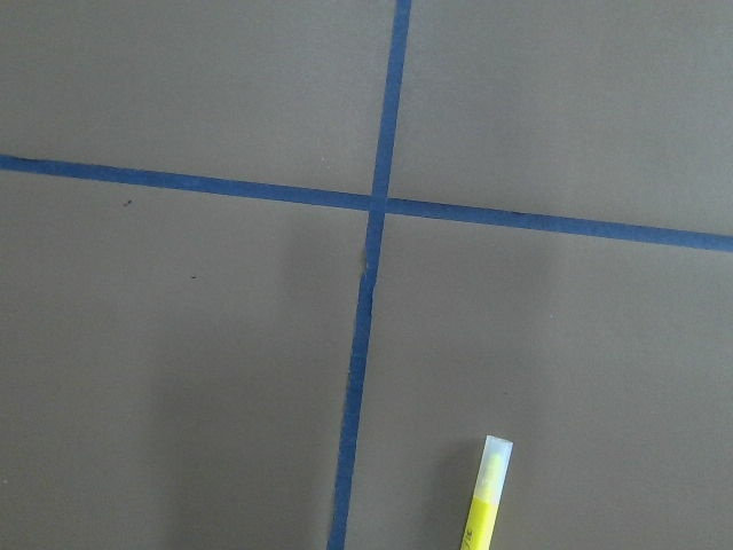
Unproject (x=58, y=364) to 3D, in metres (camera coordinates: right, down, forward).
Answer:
(-0.193, 0.057, 0.330)

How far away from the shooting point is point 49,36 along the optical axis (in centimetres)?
35.2

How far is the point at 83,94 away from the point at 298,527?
0.309 meters

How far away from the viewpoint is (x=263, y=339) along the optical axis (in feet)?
1.085

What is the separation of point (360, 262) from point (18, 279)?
0.713ft

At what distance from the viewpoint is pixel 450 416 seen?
325 millimetres

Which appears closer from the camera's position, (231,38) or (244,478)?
(244,478)

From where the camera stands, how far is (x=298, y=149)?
0.342m

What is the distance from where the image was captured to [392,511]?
12.57 inches

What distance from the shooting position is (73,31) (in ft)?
1.154

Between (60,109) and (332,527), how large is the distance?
31.8 cm

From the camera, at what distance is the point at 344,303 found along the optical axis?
0.333 metres

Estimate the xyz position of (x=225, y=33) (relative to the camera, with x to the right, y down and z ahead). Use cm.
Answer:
(-9.5, -15.9, 35.0)

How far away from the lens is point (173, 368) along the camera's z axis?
0.329 metres

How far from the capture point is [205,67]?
0.348 m

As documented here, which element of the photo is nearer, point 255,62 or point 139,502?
point 139,502

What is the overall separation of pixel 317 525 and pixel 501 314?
0.557ft

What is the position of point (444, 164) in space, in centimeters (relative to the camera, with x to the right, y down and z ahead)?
(5.0, -7.0, 34.1)

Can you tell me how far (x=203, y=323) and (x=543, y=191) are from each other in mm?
231

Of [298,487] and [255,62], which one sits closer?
[298,487]

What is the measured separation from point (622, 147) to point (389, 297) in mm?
178
